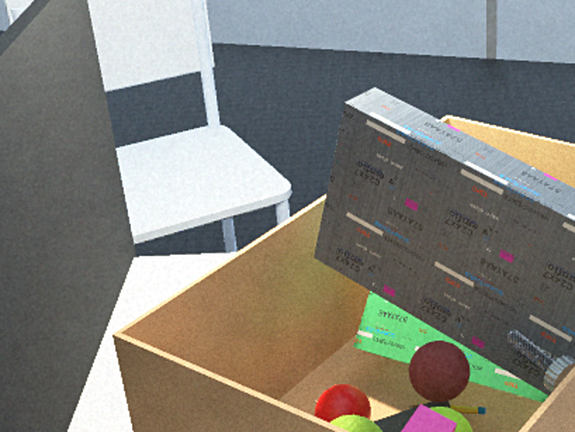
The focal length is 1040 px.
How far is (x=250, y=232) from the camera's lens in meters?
2.988

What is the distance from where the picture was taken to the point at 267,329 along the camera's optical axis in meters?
1.188

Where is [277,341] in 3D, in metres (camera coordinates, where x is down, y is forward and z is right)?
(0.145, 1.208, -0.011)

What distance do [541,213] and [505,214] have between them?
0.130 feet

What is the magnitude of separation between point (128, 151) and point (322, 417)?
1400 mm

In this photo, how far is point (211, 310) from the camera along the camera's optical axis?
1.102 meters

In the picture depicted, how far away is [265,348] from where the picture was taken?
46.94 inches

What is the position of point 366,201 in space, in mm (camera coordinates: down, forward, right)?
(-15, 1080, 82)

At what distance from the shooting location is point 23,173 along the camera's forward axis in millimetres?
1136

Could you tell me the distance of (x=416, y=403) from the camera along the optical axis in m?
1.206

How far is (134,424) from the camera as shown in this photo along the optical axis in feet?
3.459

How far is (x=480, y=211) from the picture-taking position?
99.3 cm
